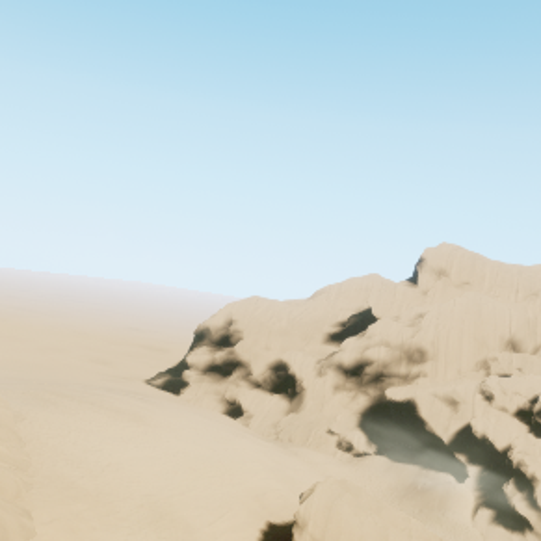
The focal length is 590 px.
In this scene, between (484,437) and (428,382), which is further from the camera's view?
(428,382)

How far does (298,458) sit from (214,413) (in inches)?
870

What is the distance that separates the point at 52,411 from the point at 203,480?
1183 cm

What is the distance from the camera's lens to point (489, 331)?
73604 millimetres

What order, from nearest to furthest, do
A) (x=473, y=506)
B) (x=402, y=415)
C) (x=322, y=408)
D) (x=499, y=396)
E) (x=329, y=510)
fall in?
(x=329, y=510) < (x=473, y=506) < (x=499, y=396) < (x=402, y=415) < (x=322, y=408)

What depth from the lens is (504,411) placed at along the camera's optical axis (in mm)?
62043

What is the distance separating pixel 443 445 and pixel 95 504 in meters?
39.4

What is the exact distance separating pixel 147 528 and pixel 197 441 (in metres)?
16.8

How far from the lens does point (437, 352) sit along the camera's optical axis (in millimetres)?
72552

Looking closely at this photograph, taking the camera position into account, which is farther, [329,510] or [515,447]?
[515,447]

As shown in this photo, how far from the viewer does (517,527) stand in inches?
1944

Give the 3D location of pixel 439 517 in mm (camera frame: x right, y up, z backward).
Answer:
(12766, -18107, -51871)

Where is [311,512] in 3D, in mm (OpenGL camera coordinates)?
(1991, -12234, -35283)

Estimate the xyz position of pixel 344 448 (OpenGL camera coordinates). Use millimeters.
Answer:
(7687, -18136, -70323)

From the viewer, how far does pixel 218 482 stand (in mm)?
42365

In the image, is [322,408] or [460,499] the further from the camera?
[322,408]

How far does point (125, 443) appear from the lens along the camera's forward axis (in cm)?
4233

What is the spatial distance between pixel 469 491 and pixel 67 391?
34.9m

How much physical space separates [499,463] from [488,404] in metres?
7.51

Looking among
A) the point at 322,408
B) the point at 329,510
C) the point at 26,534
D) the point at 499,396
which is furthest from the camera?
the point at 322,408

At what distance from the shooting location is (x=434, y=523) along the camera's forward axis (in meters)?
51.2

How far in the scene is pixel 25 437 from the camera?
38.1m

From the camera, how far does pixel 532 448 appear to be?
5373 centimetres
